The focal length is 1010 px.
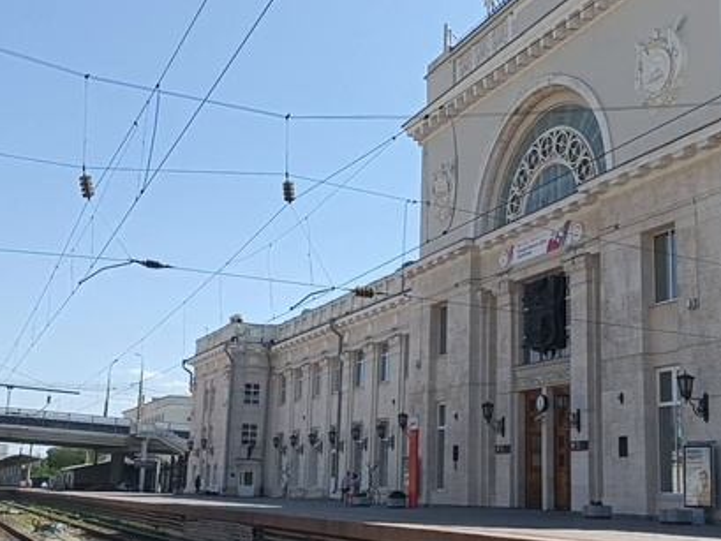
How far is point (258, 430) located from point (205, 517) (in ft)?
121

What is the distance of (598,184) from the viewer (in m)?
26.4

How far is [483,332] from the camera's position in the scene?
3262cm

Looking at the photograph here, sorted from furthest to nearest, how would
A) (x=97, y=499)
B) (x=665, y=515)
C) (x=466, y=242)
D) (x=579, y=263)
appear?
(x=97, y=499)
(x=466, y=242)
(x=579, y=263)
(x=665, y=515)

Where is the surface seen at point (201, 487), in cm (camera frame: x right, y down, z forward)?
(-1053, 1440, 6675)

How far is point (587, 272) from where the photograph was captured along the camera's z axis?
2713 centimetres

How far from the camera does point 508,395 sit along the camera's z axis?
3091 cm

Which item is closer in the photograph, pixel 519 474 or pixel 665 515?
pixel 665 515

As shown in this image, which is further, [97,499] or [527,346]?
[97,499]

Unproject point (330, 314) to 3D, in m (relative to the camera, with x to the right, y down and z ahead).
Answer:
(-1.61, 2.38, 54.22)

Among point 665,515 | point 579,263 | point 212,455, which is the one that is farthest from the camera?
point 212,455

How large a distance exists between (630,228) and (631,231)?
124 mm

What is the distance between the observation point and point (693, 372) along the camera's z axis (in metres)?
22.8

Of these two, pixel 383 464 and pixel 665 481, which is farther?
pixel 383 464

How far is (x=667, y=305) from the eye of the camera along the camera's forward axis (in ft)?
80.0

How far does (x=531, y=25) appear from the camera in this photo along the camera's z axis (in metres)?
31.0

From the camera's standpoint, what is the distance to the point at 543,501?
28.5 meters

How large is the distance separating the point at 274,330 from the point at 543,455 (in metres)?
37.7

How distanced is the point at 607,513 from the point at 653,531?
6.56m

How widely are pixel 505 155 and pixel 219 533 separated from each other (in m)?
15.6

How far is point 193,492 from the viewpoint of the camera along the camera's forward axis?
66943 mm

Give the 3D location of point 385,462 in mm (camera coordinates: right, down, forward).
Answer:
(1115, 8662, 45269)

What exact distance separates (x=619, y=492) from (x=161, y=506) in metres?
14.7
